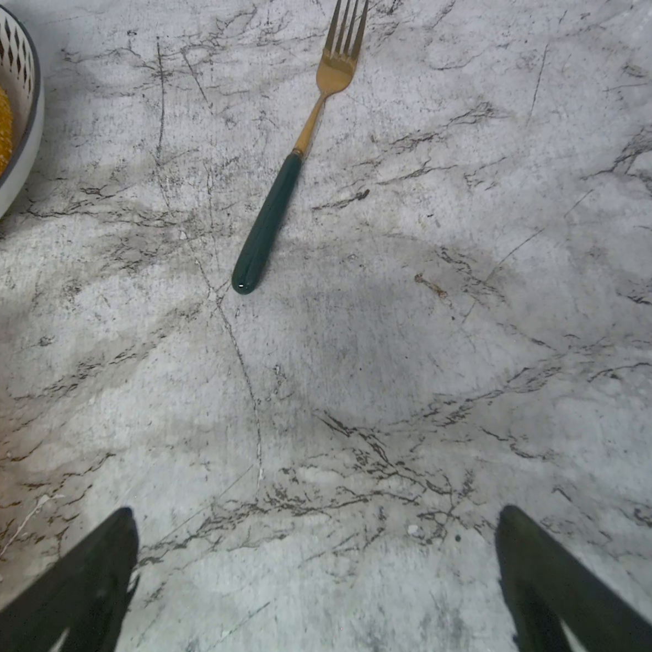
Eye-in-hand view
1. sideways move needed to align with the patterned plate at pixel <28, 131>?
16.1cm left
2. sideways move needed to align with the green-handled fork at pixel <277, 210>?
2.5cm left
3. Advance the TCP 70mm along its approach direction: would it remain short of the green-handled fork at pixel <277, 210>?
yes
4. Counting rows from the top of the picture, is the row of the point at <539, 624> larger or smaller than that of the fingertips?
larger
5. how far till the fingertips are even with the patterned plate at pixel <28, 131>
roughly 16.3cm
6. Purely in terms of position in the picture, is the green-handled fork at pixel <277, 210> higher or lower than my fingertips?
higher
